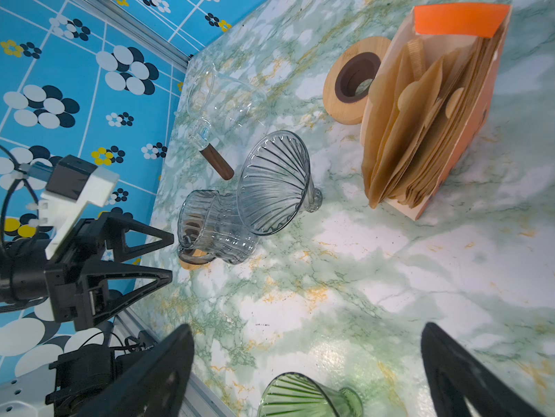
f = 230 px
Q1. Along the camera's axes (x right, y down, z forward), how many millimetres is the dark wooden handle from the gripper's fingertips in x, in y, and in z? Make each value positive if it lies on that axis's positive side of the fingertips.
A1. (-152, -123, 270)

